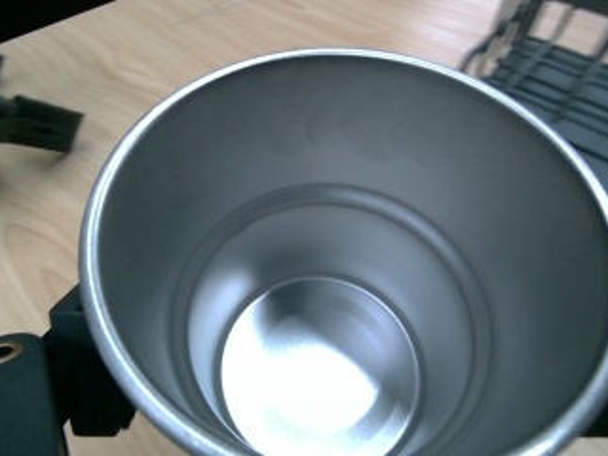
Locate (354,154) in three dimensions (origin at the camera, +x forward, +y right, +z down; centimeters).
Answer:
(8.4, 1.0, -1.5)

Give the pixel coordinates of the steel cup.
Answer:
[358,257]

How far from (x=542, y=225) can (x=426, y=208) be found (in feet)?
0.076

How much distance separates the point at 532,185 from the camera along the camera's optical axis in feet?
0.215

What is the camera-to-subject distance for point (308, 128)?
0.080m

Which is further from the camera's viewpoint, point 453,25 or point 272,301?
point 453,25

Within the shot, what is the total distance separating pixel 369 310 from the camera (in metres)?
0.107

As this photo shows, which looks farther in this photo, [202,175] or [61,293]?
[61,293]

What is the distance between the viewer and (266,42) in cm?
31.2

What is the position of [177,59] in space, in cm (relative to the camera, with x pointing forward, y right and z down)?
(29.5, -9.1, -12.1)

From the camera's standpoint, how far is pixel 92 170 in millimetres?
225

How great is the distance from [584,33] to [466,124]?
0.361 m

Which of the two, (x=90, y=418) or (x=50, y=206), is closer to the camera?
(x=90, y=418)

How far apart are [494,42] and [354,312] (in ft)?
0.591

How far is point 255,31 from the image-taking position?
1.058 feet

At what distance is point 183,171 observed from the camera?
2.77 inches

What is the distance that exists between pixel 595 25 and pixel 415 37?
0.517 ft

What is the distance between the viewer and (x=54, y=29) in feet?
1.041
